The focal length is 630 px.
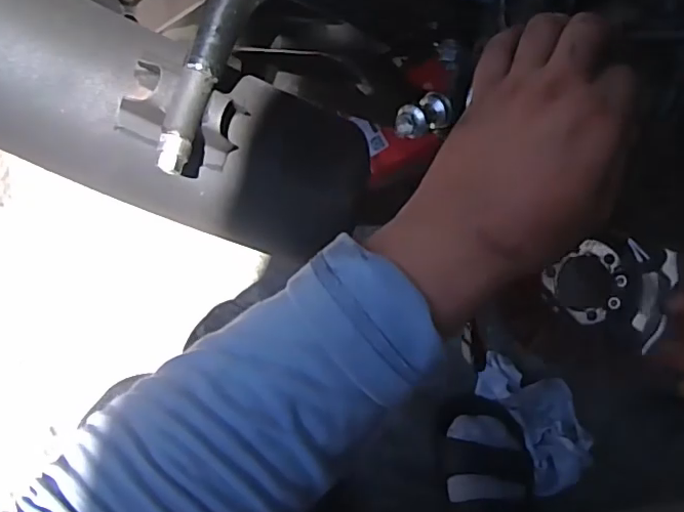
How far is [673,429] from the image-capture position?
63.8 cm

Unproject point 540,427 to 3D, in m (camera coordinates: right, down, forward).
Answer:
(0.216, 0.204, 0.691)

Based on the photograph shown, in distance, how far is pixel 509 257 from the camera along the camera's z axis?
10.36 inches

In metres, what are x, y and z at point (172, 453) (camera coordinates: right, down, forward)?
(-0.072, 0.079, 0.238)

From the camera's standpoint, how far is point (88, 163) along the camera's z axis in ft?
1.174

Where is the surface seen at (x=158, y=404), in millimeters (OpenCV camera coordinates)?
(-79, 62, 250)

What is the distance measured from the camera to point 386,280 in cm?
25.1

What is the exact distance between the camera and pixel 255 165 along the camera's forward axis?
384mm

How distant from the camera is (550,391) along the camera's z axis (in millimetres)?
702

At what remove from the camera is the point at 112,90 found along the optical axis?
1.103ft

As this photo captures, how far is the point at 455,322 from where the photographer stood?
26.6cm

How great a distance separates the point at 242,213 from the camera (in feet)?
1.300

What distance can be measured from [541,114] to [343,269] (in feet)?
0.367
